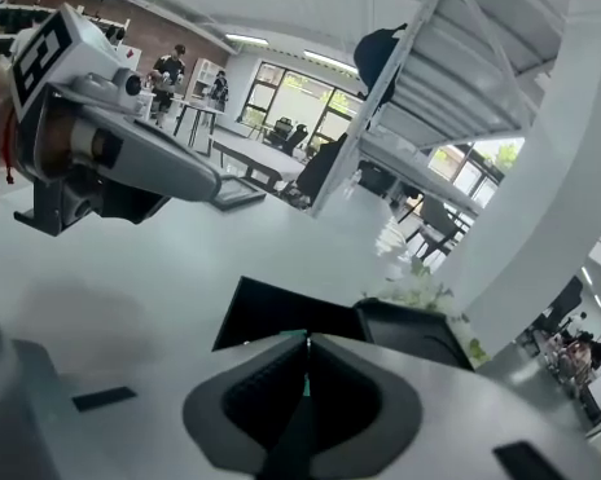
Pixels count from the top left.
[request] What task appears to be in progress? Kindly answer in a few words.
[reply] Reaching toward a black container
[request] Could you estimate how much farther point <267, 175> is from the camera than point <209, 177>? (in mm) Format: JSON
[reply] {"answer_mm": 1143}
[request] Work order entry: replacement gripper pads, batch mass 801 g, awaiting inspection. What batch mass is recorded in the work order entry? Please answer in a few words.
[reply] 801 g
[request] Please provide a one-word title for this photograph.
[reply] Robotics
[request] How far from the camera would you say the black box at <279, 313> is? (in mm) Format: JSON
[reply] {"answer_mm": 182}
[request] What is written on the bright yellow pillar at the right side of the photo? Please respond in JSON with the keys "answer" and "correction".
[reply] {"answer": null, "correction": "The pillar at the right is white, not bright yellow, and no writing is visible on it."}
